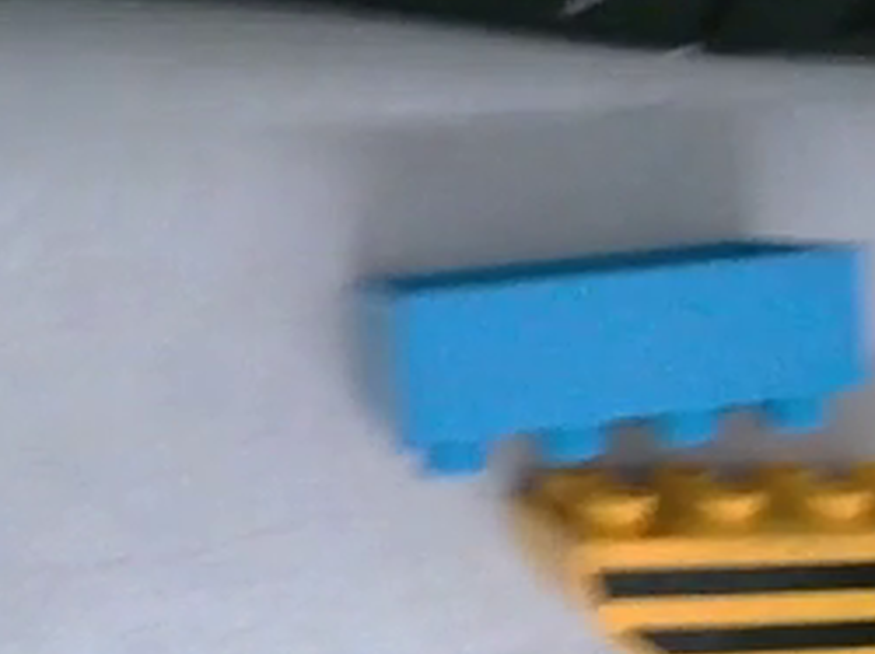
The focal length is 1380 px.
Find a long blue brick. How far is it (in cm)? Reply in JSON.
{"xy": [614, 351], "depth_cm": 17.5}
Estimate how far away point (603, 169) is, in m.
0.20
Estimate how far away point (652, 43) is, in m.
0.17
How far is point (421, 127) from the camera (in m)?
0.20
